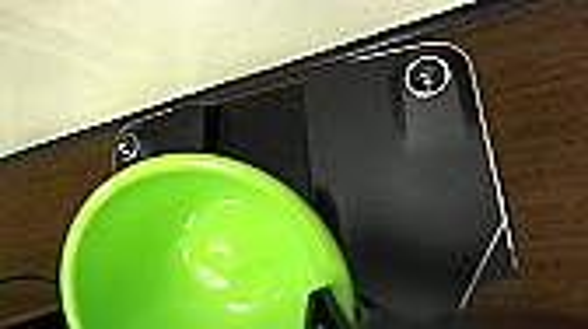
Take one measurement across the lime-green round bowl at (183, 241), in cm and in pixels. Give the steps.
Real span: about 12.4 cm
Edges: (68, 241), (330, 241)
Span in pixels = 330 - 68 = 262 px
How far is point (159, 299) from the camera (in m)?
0.16
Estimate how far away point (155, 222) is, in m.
0.17
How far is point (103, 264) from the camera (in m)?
0.16
